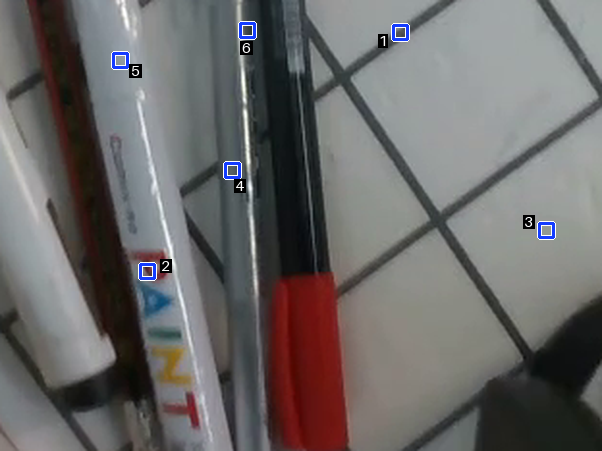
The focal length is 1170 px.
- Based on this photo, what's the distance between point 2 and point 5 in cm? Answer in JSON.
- {"result_cm": 4.6}
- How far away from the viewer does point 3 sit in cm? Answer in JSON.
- {"result_cm": 27.8}
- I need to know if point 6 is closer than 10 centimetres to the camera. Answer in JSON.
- {"result": false}
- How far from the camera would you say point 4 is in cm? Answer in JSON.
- {"result_cm": 25.8}
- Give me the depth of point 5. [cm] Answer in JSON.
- {"result_cm": 24.7}
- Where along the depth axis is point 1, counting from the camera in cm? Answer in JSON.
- {"result_cm": 27.0}
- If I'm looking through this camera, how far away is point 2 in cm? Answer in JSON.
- {"result_cm": 25.0}
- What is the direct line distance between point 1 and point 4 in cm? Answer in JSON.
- {"result_cm": 5.1}
